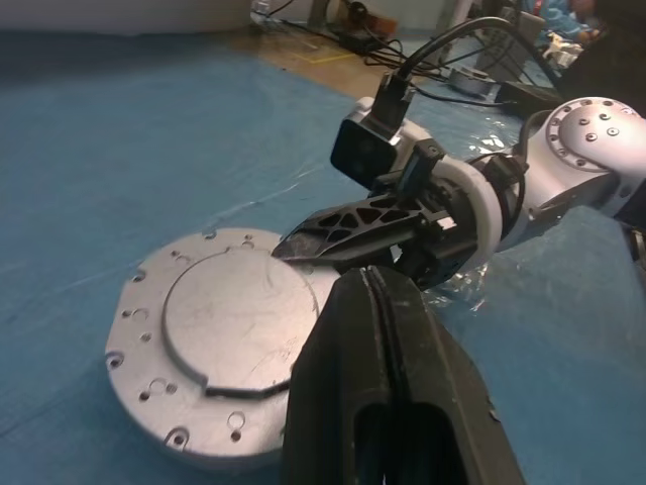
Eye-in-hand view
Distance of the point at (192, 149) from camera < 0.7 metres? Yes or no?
Yes.

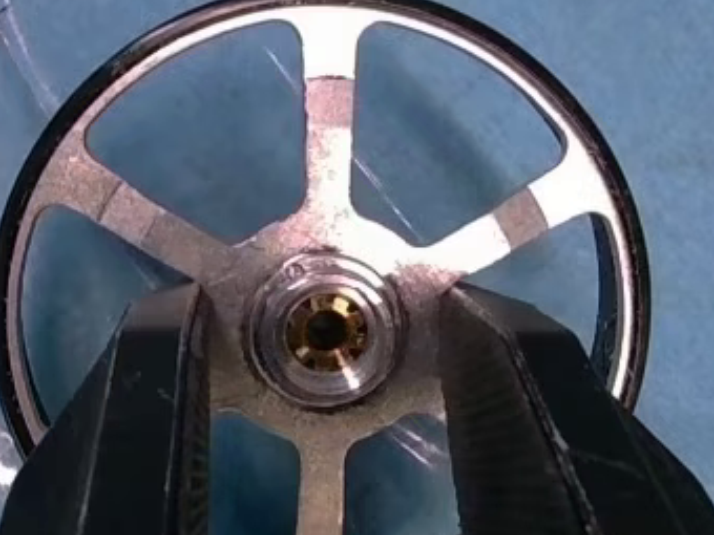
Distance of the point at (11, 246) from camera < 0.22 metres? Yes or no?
Yes.

